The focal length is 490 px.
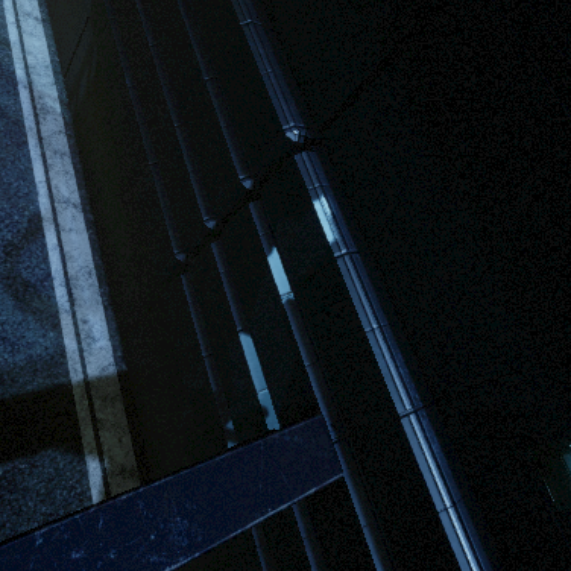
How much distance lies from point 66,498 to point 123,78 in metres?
6.44

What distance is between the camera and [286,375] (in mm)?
5326

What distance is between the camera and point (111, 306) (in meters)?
9.55

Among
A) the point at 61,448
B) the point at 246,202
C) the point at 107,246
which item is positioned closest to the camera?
the point at 246,202

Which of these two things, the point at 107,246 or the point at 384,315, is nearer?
the point at 384,315

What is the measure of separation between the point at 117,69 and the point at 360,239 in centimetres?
580

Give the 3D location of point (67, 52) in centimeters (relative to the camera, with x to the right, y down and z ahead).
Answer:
(-465, -507, 1061)

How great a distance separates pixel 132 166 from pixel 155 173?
2.46 ft

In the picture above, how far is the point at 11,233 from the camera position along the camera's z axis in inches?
359

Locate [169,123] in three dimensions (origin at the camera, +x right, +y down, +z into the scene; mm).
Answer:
(-1613, -2308, 6877)

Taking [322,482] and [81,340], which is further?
[81,340]

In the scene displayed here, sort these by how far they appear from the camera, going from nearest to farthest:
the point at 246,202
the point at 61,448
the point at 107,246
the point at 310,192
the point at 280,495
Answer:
the point at 280,495
the point at 310,192
the point at 246,202
the point at 61,448
the point at 107,246

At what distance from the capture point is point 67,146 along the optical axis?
10.4m

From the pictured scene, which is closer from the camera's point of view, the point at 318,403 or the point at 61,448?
the point at 318,403

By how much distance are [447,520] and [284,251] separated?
9.20 ft

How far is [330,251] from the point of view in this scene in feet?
15.1

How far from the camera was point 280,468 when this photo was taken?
4422 mm

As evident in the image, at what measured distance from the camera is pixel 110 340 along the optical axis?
9.29m

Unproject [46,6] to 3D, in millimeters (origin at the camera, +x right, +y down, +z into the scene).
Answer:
(-5627, -6655, 11588)

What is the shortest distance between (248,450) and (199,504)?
1.81 feet

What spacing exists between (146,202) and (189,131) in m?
1.61

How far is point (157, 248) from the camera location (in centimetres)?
746

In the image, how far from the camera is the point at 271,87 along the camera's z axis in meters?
5.10
